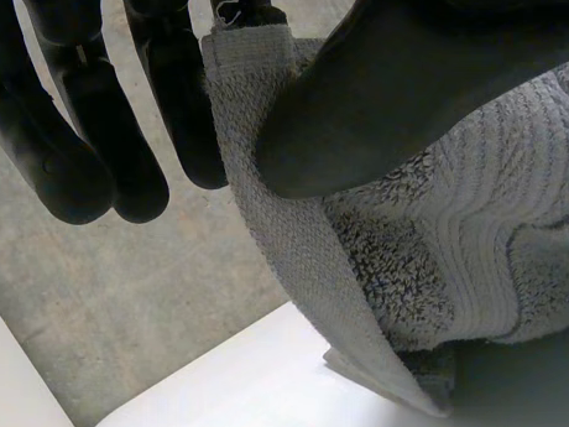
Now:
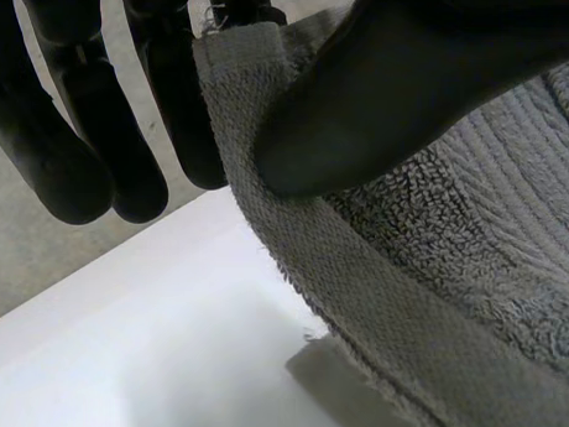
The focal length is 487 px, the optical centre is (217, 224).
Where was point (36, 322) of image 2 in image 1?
[183, 397]
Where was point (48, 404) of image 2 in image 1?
out of view
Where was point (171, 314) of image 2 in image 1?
[327, 392]
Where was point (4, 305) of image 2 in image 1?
[145, 381]
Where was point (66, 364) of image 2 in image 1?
out of view
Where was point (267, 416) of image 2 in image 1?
out of view
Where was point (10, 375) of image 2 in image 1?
out of view
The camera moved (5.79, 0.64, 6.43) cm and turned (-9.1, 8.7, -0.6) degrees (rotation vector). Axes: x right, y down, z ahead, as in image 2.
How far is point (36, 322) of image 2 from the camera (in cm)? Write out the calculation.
Match in image 1: (183, 397)
Lens distortion: small
Corrected for the turn = (183, 397) rotated by (9.1, -8.7, 0.6) degrees = (109, 316)
Shift in x = 109 - 36 = 73 px
Pixels from centre = 109 - 217 = -108 px
Depth = (focal length · move right - pixels from centre · move ahead) / shift = (487 · 5.79 - (-108) · 6.43) / 73 = (2819.73 - (-694.44)) / 73 = 3514.17 / 73 = 48.1 cm
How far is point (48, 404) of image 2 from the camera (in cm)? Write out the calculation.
Match in image 1: out of view, so can't triangulate
Estimated depth ≈ 31.8 cm
